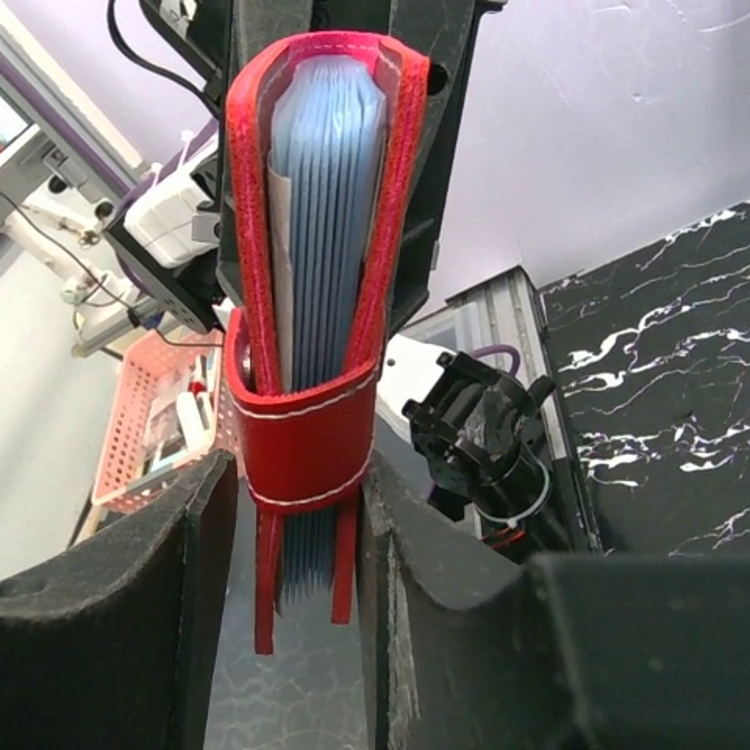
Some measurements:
How far must the arm move sideways so the gripper is aligned with the card holder at column 308, row 428 (centimetres)? Answer in JSON. Positive means right. Answer: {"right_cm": 0.5}
